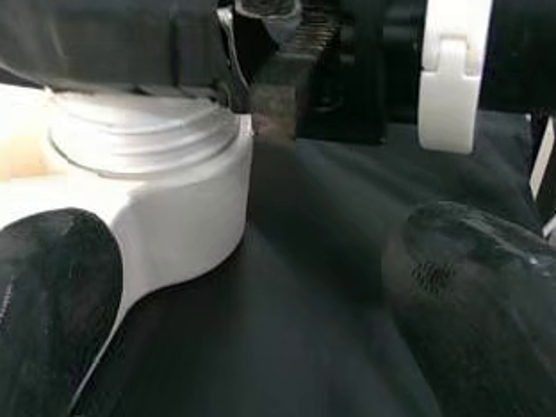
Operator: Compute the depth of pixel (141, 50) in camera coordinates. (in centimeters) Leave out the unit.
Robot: 13.4
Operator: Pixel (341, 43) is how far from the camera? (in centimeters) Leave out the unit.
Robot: 12.7
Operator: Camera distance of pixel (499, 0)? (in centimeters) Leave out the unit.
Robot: 12.1
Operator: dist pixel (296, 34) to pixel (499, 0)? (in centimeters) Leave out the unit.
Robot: 3.3
